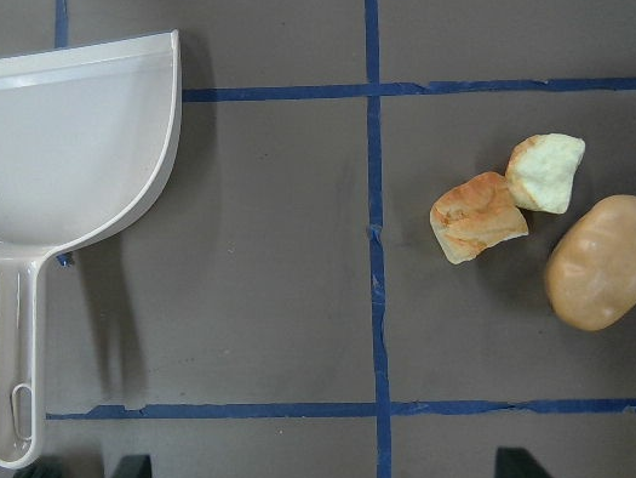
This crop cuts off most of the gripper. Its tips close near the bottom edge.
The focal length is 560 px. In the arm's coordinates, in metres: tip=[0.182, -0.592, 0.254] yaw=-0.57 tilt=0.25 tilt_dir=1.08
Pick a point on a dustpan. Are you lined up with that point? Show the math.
Dustpan: at (26, 158)
Spot straight below the gripper: (305, 391)
Gap right in the picture ≈ -0.208 m
Gap up in the picture ≈ 0.176 m
Picture right, in the arm's axes = (cos(yaw), sin(yaw)) = (cos(-0.57), sin(-0.57)) = (0.842, -0.540)
Picture up, in the arm's axes = (-sin(yaw), cos(yaw)) = (0.540, 0.842)
Move = gap right · picture right + gap up · picture up = -0.208 · (0.842, -0.540) + 0.176 · (0.540, 0.842) = (-0.080, 0.261) m
Target = tip + move = (0.182, -0.592) + (-0.080, 0.261) = (0.102, -0.331) m
Length of the move = √((-0.080)² + 0.261²) = 0.273 m
Lined up (within 0.02 m)? 0.273 ≥ 0.02, so no
